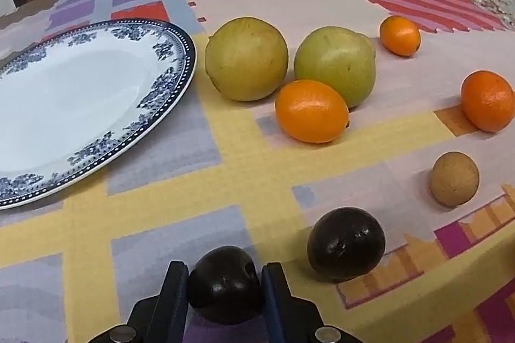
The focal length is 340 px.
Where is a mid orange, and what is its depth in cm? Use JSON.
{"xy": [311, 111], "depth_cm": 15.4}
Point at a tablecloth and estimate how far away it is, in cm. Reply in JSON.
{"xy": [96, 231], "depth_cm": 15.0}
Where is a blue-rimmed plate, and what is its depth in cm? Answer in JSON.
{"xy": [169, 50], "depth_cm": 22.9}
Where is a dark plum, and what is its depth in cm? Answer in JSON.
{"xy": [225, 290], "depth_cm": 10.5}
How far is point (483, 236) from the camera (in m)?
0.126
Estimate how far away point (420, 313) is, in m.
0.110
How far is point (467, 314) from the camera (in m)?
0.105
